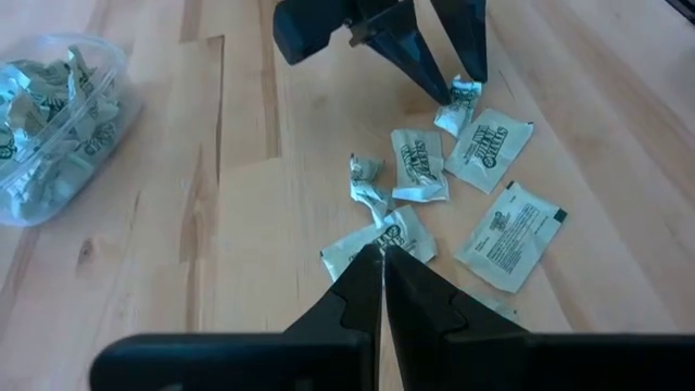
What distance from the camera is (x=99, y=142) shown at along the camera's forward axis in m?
0.241

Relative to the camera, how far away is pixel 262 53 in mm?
297

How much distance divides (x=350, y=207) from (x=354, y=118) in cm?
7.2

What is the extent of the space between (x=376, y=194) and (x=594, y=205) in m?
0.123

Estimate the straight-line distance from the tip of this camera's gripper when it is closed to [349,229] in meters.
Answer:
0.095

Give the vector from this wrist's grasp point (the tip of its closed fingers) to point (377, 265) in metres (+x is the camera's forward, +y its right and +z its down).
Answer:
(-0.020, -0.003, -0.002)

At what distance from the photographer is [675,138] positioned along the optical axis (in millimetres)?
212

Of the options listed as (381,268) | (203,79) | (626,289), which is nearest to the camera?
(381,268)

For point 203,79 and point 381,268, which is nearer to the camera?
point 381,268

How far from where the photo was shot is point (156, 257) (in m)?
0.207

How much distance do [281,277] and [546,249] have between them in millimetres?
143

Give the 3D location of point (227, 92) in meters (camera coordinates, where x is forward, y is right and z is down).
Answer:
(0.276, -0.097, -0.084)

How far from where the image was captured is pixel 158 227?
0.219m

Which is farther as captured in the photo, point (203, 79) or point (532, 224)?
point (203, 79)

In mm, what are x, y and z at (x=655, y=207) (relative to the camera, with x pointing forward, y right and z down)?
(191, 167, 5)

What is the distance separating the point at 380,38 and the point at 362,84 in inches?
1.95

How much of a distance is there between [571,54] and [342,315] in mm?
286

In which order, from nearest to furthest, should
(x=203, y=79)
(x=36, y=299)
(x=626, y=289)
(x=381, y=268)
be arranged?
(x=381, y=268) < (x=626, y=289) < (x=36, y=299) < (x=203, y=79)

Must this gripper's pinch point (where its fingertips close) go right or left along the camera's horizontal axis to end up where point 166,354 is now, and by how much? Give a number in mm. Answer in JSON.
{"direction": "left", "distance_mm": 28}

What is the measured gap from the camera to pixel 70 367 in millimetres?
180

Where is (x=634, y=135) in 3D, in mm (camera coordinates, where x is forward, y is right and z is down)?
(217, 177, -40)

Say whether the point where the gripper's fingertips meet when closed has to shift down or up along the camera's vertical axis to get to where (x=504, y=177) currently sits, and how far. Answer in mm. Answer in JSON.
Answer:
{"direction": "up", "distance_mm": 32}

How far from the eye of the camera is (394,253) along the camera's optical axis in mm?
98

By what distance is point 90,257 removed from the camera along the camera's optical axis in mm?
212

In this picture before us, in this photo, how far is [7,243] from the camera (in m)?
0.224

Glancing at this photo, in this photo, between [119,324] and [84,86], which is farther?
[84,86]

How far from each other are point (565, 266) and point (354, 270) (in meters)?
0.146
